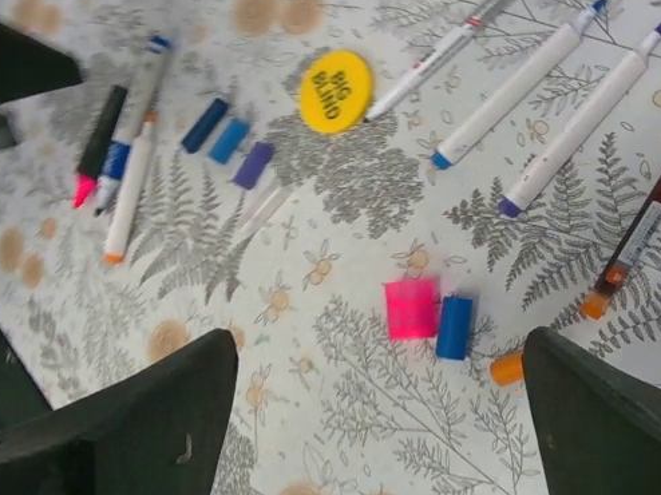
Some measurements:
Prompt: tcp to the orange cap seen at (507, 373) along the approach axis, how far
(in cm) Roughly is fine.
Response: about 6 centimetres

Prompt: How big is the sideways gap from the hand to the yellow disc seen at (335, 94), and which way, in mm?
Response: 27 millimetres to the left

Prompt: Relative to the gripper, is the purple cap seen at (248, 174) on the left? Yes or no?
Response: yes

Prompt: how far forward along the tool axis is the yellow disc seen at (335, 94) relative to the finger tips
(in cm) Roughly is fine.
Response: about 22 centimetres

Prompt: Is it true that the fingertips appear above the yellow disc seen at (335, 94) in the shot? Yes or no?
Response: no

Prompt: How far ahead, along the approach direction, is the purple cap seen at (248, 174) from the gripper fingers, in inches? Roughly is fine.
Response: about 8 inches

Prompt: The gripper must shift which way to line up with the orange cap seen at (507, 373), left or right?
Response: right

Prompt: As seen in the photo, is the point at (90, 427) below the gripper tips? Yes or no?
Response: yes

